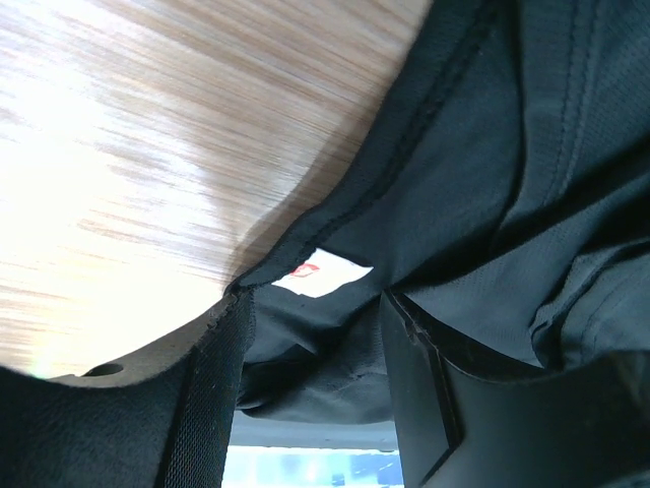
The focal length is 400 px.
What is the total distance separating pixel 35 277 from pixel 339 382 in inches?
4.91

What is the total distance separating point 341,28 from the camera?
0.241ft

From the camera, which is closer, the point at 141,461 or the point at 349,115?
the point at 141,461

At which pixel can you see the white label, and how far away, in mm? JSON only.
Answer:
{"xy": [323, 276], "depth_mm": 134}

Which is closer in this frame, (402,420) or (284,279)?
(402,420)

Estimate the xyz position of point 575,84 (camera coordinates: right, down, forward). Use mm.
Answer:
(52, -34, 83)

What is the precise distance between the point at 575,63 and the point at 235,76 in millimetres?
68

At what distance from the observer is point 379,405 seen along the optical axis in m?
0.211

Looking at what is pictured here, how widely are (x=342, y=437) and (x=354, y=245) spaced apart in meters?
0.321

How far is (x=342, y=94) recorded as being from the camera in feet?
0.277

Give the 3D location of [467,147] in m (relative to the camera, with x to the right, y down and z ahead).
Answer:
(0.034, -0.024, 0.097)

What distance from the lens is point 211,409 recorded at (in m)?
0.096

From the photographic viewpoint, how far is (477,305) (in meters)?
0.144

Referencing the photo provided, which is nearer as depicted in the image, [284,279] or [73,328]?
[284,279]

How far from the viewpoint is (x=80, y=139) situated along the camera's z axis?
3.53 inches

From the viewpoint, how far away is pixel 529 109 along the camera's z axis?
0.088m

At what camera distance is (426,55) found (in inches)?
3.07

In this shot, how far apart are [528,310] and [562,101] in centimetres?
9.0
